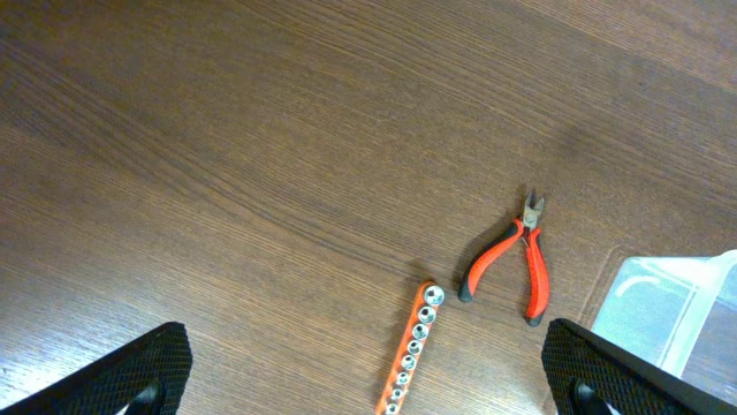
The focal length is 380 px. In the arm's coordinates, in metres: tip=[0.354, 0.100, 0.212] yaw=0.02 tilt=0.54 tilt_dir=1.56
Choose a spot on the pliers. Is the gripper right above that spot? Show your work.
Pliers: pixel (523, 228)
Going straight down, the gripper lands at: (362, 270)
Offset right in the picture ≈ 0.137 m
Offset up in the picture ≈ 0.037 m
Picture right, in the arm's axes = (cos(yaw), sin(yaw)) = (cos(0.02), sin(0.02)) = (1.000, 0.020)
Picture up, in the arm's axes = (-sin(yaw), cos(yaw)) = (-0.020, 1.000)
Move = offset right × picture right + offset up × picture up = 0.137 × (1.000, 0.020) + 0.037 × (-0.020, 1.000) = (0.136, 0.040) m
New position = tip + move = (0.354, 0.100) + (0.136, 0.040) = (0.490, 0.140) m
Length of the move = √(0.136² + 0.040²) = 0.142 m
Lined up (within 0.02 m)? 0.142 ≥ 0.02, so no
